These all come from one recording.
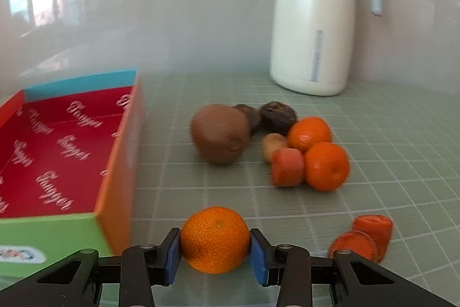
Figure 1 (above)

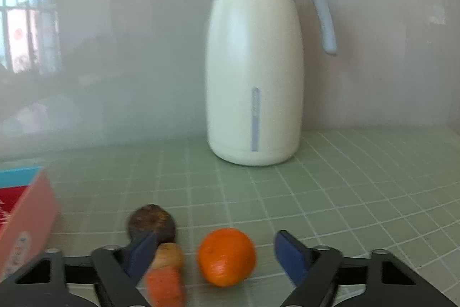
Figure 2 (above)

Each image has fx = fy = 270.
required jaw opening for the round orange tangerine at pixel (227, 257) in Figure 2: 4 cm
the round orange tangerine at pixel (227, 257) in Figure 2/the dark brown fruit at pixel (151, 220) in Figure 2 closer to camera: the round orange tangerine
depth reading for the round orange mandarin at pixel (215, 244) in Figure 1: 12 cm
